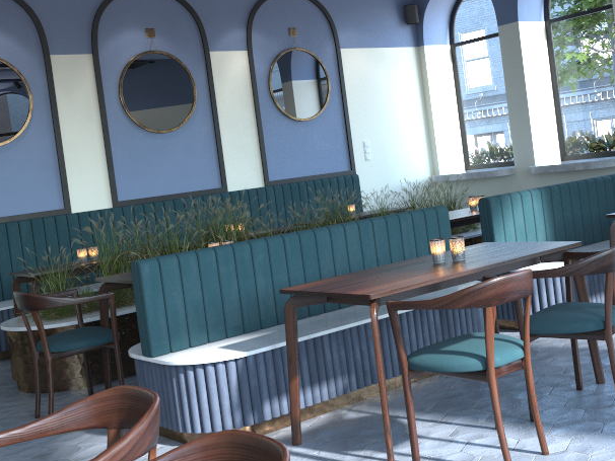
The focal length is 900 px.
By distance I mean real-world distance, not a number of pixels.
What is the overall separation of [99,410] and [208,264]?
2.35m

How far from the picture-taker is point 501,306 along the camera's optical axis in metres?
6.26

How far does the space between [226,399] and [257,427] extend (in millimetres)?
235

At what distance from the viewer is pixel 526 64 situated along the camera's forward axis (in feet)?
33.3

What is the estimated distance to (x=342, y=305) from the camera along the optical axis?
17.7 feet

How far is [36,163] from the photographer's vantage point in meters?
8.70

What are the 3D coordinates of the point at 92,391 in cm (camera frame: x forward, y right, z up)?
(608, -139, -105)

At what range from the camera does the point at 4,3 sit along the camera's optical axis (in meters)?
8.54

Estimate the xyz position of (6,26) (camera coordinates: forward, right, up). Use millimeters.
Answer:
(8556, -2781, 1899)

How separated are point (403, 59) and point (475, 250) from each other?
22.7 ft

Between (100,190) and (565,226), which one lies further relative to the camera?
(100,190)

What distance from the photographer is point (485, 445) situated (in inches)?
157

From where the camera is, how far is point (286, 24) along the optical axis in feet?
33.9

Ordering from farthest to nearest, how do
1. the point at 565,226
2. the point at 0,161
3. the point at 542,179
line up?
the point at 542,179 > the point at 0,161 > the point at 565,226

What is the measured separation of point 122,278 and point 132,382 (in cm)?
85

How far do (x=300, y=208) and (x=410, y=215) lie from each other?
4650 mm

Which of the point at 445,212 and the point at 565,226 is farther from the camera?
the point at 565,226

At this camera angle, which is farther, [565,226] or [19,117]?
[19,117]

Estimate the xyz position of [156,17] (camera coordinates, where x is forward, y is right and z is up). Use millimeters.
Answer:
(9416, -1558, 2213)

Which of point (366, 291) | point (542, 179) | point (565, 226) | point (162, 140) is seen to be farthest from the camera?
point (542, 179)

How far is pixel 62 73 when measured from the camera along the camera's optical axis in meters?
8.85

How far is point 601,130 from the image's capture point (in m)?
9.97

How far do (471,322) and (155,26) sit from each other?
5422mm
